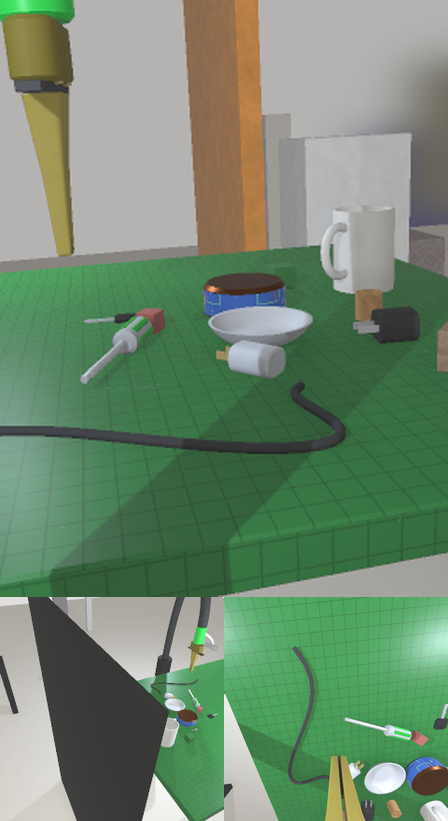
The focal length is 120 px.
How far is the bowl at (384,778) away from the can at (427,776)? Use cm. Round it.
8 cm.
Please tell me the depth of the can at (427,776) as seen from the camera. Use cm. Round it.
25 cm.
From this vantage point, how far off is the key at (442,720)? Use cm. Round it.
25 cm.
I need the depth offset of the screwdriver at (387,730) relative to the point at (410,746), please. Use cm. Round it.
-4 cm.
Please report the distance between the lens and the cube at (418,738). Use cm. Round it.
24 cm.
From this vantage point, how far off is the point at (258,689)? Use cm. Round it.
20 cm.
